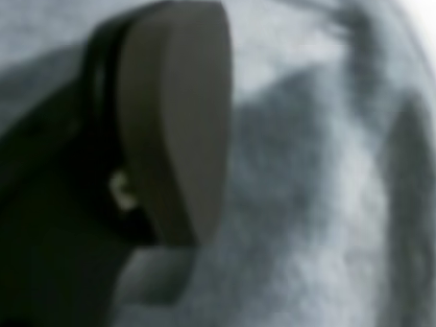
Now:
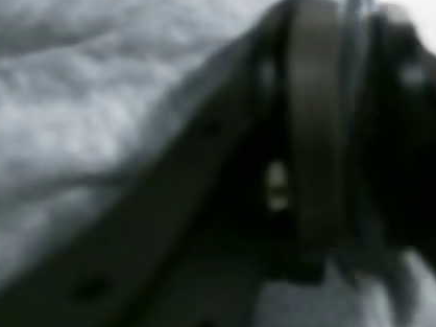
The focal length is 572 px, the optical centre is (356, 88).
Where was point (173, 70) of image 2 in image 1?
[346, 243]
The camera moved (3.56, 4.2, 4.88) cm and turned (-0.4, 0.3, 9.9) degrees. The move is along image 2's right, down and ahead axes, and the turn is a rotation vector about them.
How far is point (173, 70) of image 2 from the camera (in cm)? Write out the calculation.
Match in image 1: (346, 243)
Lens distortion: small
Without the rotation = (346, 243) rotated by (0.4, -0.3, -9.9) degrees = (369, 238)
Parallax in x = 369 - 173 = 196 px
Pixels from centre = 369 - 356 = 13 px
Depth = (focal length * move right - pixels from centre * move ahead) / parallax = (572 * 3.56 - 13 * 4.88) / 196 = (2036.32 - 63.44) / 196 = 1972.88 / 196 = 10.1 cm
